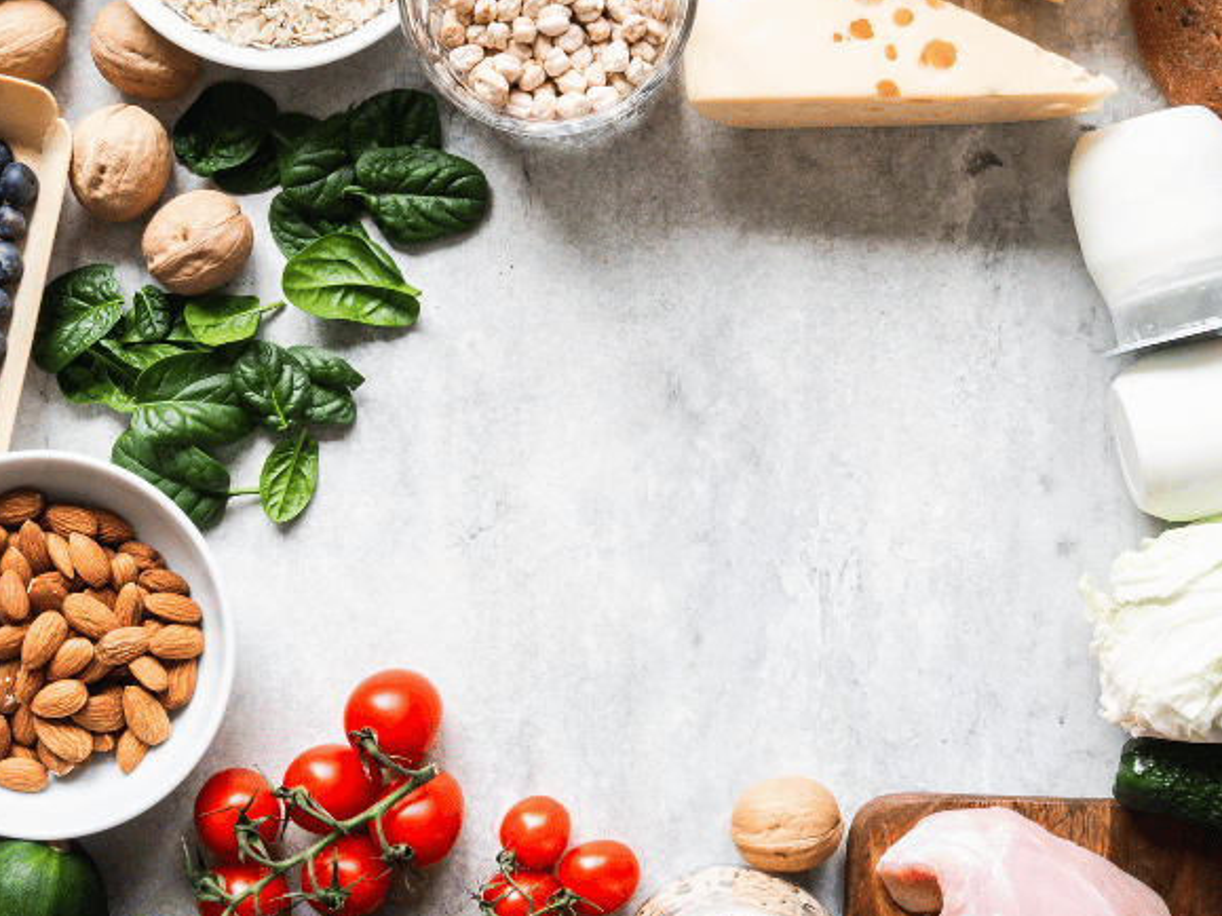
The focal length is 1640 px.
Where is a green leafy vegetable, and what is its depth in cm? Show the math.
Position in the image: (421, 193)
Endpoints: (347, 188), (488, 205)
Size in the image = √((488 - 347)² + (205 - 188)²) = 142 px
Real size ≈ 4.9 cm
Depth = focal length · real size / size in the image = 1640 · 4.9 / 142 = 56.6 cm
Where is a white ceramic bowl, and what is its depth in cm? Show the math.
Position in the image: (87, 781)
Endpoints: (32, 836), (36, 452)
Size in the image = √((36 - 32)² + (836 - 452)²) = 384 px
Real size ≈ 12.3 cm
Depth = focal length · real size / size in the image = 1640 · 12.3 / 384 = 52.5 cm
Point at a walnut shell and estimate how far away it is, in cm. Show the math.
Position in the image: (119, 163)
Endpoints: (108, 222), (129, 106)
Size in the image = √((129 - 108)² + (222 - 106)²) = 118 px
Real size ≈ 4.0 cm
Depth = focal length · real size / size in the image = 1640 · 4.0 / 118 = 55.6 cm
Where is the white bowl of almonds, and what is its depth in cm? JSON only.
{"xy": [41, 646], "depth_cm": 53.0}
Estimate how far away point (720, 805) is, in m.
0.571
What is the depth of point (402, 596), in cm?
57.7
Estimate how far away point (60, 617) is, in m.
0.535
